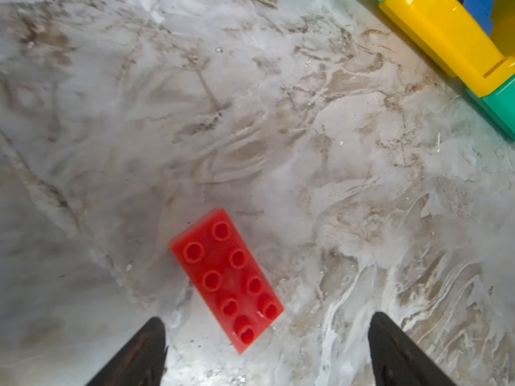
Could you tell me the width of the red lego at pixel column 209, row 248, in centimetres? 3.0 centimetres
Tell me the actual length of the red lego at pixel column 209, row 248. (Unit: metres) 0.063 metres
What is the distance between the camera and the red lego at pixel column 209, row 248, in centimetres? 13.1 centimetres
